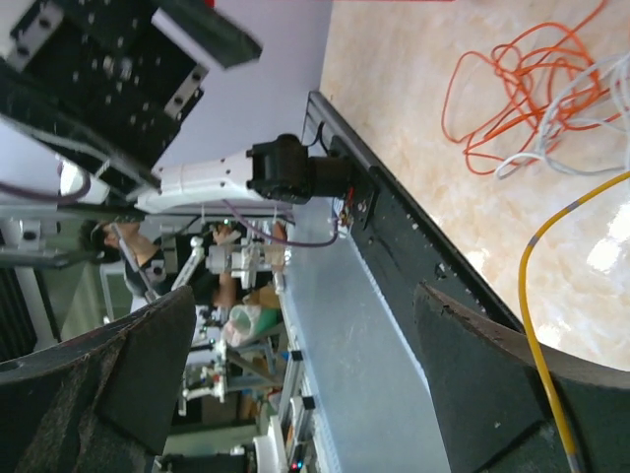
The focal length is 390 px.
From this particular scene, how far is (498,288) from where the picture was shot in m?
0.311

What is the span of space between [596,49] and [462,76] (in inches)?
5.05

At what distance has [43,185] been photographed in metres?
0.781

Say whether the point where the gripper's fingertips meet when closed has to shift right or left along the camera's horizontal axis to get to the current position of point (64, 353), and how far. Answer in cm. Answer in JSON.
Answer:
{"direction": "left", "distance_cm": 5.0}

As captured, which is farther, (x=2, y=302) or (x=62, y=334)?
(x=62, y=334)

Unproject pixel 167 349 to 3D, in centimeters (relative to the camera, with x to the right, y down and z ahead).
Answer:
(-4.4, 3.3, 11.6)

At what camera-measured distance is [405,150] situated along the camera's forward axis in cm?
45.0

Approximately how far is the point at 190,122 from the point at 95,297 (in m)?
4.214

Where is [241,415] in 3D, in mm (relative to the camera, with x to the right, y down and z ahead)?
(-1043, 2497, 5462)

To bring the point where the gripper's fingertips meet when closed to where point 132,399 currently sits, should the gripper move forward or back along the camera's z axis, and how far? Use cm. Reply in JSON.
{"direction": "back", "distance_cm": 5.7}

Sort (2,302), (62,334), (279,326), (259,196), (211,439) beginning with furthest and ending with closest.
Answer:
1. (211,439)
2. (62,334)
3. (2,302)
4. (279,326)
5. (259,196)

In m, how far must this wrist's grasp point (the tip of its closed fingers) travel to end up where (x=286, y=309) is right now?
0.918

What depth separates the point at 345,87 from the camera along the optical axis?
2.069ft

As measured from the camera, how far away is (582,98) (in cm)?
23.9

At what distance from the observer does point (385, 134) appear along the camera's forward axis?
49.6 cm

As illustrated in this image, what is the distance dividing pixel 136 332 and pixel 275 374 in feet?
13.472

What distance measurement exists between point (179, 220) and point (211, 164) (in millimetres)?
385

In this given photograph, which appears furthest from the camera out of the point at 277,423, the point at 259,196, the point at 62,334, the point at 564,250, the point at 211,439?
the point at 211,439

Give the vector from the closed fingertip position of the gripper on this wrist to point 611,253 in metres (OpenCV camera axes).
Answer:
(0.178, -0.012, 0.075)

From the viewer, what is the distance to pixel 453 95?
36.2 centimetres

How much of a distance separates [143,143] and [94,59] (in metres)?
0.054

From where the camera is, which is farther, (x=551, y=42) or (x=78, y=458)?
(x=551, y=42)

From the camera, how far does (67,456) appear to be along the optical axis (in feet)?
0.224

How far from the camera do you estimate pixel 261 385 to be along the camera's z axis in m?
3.913

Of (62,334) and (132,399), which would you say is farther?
(62,334)

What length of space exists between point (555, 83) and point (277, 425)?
99.8 centimetres

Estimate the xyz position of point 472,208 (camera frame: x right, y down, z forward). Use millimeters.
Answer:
(139, -28, 341)
